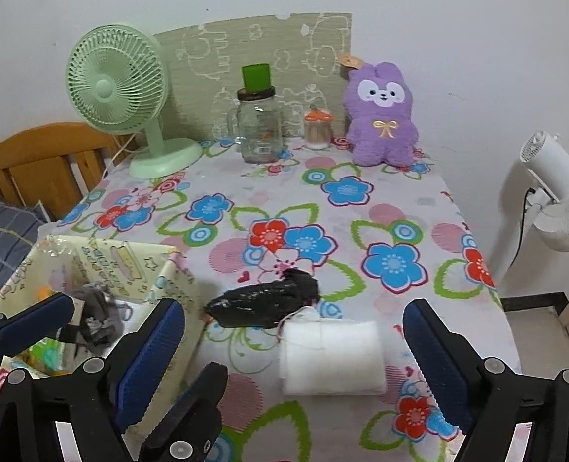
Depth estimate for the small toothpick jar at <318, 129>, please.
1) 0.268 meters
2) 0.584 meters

2)

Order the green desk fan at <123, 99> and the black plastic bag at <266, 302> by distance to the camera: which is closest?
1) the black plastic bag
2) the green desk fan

1)

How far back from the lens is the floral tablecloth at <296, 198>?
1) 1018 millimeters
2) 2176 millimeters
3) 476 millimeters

3)

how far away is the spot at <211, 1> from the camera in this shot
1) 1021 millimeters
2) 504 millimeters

2)

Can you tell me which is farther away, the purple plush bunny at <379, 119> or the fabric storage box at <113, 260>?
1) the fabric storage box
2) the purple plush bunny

2)

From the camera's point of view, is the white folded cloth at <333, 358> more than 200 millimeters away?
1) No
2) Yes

2)

